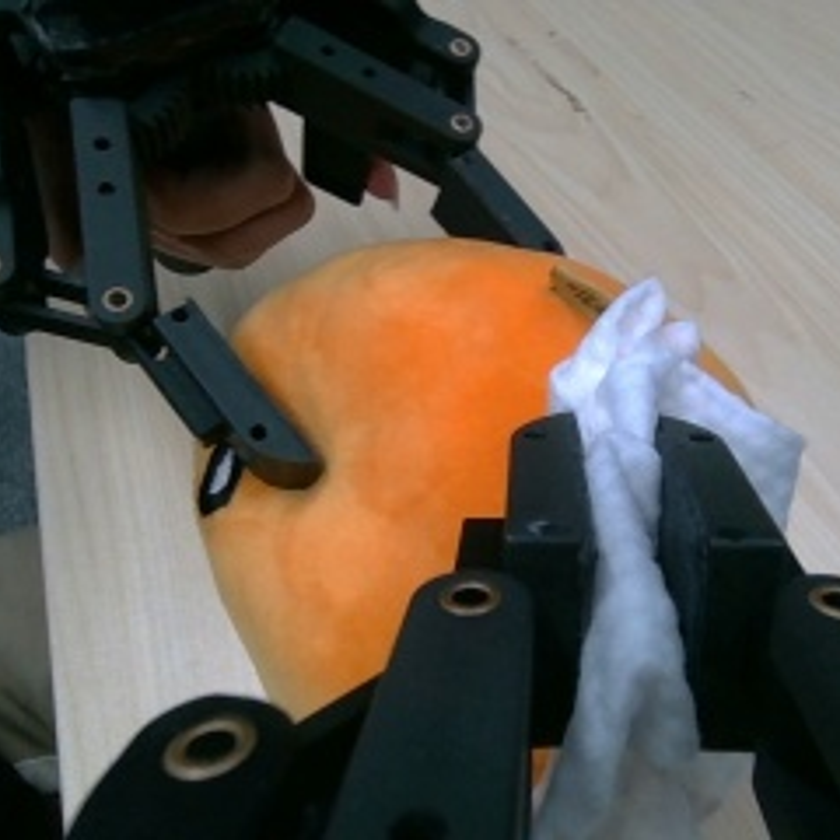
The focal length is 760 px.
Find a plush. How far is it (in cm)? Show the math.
Pixel: (407, 386)
Edge pixels: (246, 650), (465, 239)
Size in the image = √((465 - 246)² + (650 - 239)²) = 466 px
Real size ≈ 8.8 cm
Distance = focal length · real size / size in the image = 760 · 8.8 / 466 = 14.4 cm
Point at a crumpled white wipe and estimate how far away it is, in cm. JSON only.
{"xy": [635, 376], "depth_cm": 10.7}
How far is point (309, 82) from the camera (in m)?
0.17
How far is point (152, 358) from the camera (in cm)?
14.0
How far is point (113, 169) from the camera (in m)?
0.14
